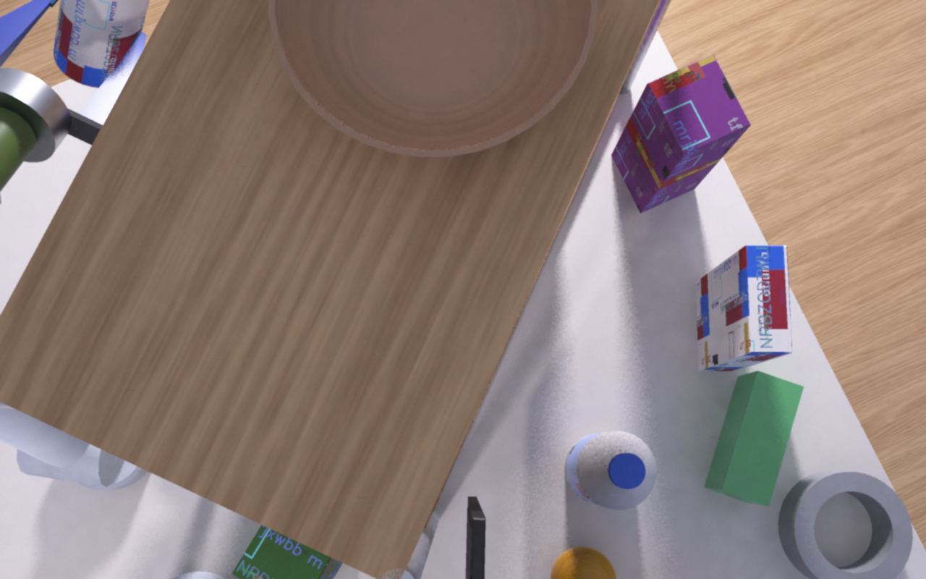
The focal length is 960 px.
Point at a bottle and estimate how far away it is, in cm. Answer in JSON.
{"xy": [611, 470], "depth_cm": 81.0}
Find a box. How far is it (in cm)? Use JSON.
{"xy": [744, 310], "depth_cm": 83.6}
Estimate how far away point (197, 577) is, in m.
0.928
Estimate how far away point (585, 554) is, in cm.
92.0
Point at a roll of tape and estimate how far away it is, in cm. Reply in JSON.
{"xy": [881, 514], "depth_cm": 94.1}
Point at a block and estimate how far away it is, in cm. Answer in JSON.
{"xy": [754, 438], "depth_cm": 91.8}
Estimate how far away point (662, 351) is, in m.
1.001
